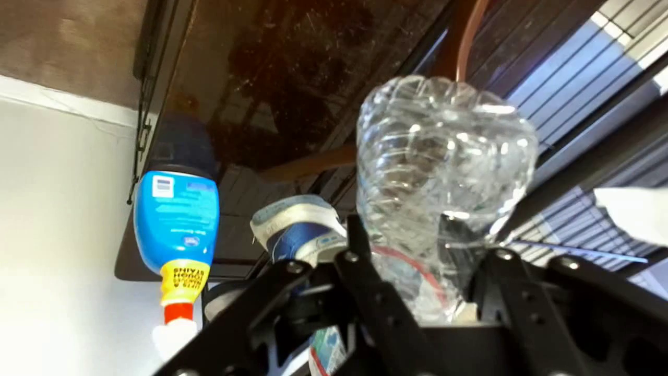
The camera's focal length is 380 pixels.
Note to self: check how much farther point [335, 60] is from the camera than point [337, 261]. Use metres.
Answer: 0.371 m.
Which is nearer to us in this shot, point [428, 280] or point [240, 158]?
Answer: Point [428, 280].
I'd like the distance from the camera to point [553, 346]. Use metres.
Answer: 0.077 m.
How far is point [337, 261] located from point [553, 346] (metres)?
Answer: 0.065 m.
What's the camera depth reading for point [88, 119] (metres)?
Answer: 1.256 m.
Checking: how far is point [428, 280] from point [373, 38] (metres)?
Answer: 0.409 m.
